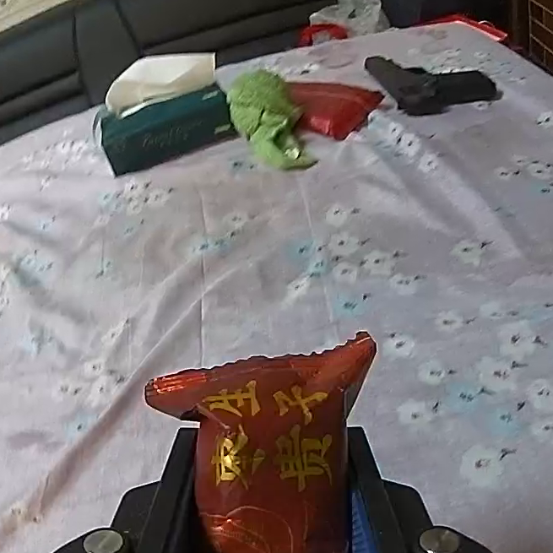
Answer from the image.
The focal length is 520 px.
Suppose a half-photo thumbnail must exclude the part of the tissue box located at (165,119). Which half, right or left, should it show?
Right
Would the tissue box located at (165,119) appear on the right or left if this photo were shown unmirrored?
Left
